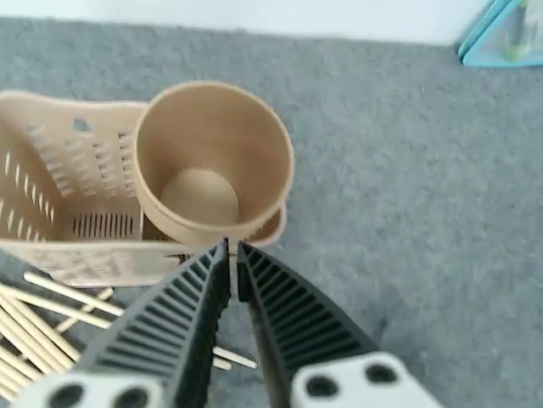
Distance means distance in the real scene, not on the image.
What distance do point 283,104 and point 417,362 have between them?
27.6cm

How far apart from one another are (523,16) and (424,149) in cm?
26.2

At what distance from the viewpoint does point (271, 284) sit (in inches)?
4.37

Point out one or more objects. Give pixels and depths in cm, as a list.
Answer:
- beige slotted basket (58,161): 25.2 cm

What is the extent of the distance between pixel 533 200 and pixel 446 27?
0.244 meters

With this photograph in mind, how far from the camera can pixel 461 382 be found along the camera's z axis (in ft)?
1.132

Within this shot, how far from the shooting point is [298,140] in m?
0.387

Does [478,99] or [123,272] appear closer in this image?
[123,272]

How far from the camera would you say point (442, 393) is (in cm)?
33.8

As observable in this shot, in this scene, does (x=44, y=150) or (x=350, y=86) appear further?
(x=350, y=86)

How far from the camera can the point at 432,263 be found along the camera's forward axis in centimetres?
37.5

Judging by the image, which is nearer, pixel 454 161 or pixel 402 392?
pixel 402 392

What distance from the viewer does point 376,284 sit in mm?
355

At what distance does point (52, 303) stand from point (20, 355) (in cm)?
4.1

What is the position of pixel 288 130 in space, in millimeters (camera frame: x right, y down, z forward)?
(18, -77, 389)

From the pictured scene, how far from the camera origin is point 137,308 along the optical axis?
98 mm

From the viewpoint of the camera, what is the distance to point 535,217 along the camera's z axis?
0.423 m

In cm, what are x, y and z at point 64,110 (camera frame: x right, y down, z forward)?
(-10.9, -5.1, 20.4)
